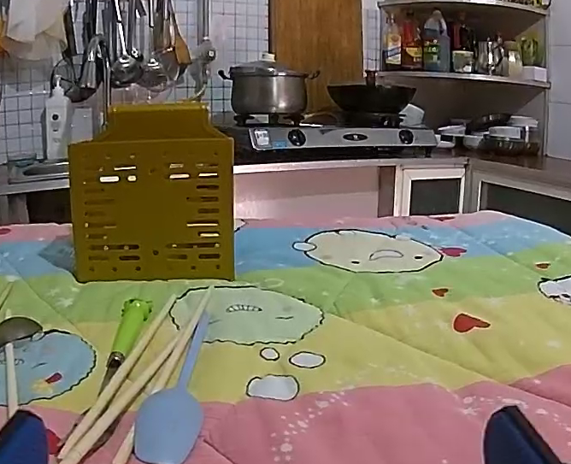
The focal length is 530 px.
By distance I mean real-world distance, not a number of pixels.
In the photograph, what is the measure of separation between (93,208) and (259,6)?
1.682 metres

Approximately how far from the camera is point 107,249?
468mm

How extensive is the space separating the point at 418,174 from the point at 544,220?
440 mm

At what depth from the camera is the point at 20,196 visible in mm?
1258

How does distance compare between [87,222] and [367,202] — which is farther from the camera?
[367,202]

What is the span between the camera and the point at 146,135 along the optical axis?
1.711 feet

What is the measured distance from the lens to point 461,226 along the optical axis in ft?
2.080

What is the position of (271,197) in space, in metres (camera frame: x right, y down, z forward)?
(-0.040, -0.098, 1.501)

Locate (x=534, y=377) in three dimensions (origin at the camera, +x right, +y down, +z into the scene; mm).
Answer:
(150, 85, 283)

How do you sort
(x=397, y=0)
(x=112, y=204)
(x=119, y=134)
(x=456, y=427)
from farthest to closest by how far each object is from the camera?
(x=397, y=0) > (x=119, y=134) > (x=112, y=204) > (x=456, y=427)

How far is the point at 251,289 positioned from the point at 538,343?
0.774ft

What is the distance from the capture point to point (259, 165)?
4.578ft

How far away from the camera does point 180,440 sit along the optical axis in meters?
0.234

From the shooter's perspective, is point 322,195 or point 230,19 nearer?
point 322,195

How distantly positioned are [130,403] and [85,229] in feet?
0.794

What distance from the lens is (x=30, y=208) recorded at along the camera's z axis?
4.224 ft

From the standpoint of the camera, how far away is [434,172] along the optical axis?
1.725m

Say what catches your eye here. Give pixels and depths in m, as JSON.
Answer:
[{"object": "blue spatula", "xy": [171, 418], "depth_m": 0.248}]
